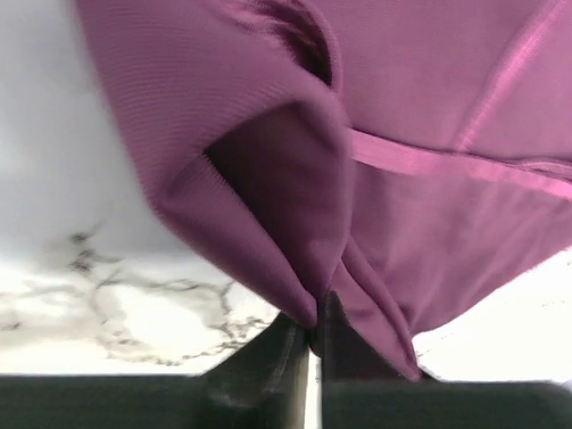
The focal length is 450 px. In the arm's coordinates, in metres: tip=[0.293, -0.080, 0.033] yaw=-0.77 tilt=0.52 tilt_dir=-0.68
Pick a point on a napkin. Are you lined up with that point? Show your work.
Napkin: pixel (309, 305)
Where the gripper would land: (290, 260)
Error right in the image ≈ -0.008 m (measured parallel to the ground, though from here the point appears right of the landing spot)
Error up in the image ≈ 0.020 m (measured parallel to the ground, though from here the point appears below the landing spot)
Image right, in the arm's axes = (cos(yaw), sin(yaw)) = (cos(-0.77), sin(-0.77)) = (0.718, -0.696)
Image up, in the arm's axes = (-sin(yaw), cos(yaw)) = (0.696, 0.718)
Move = error right × image right + error up × image up = -0.008 × (0.718, -0.696) + 0.020 × (0.696, 0.718) = (0.008, 0.020) m
Target = tip + move = (0.293, -0.080) + (0.008, 0.020) = (0.301, -0.060) m
Distance to move = √(0.008² + 0.020²) = 0.022 m
Lined up (within 0.02 m)? 0.022 ≥ 0.02, so no
